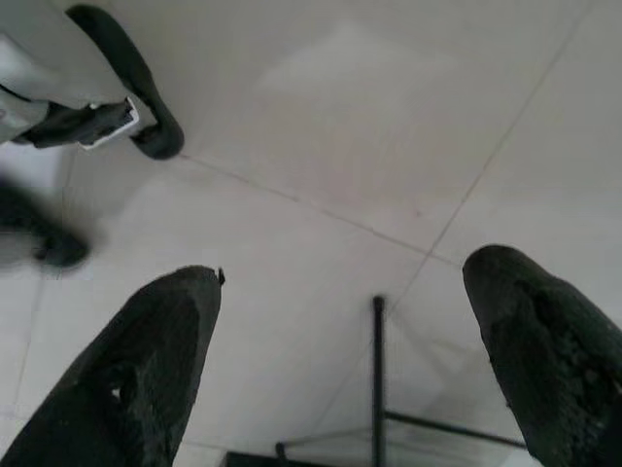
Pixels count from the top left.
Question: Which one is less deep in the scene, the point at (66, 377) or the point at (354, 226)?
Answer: point at (66, 377)

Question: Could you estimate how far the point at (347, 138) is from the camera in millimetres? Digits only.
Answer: 578

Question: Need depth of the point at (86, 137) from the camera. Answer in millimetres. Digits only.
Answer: 368

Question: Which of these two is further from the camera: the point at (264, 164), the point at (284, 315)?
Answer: point at (284, 315)

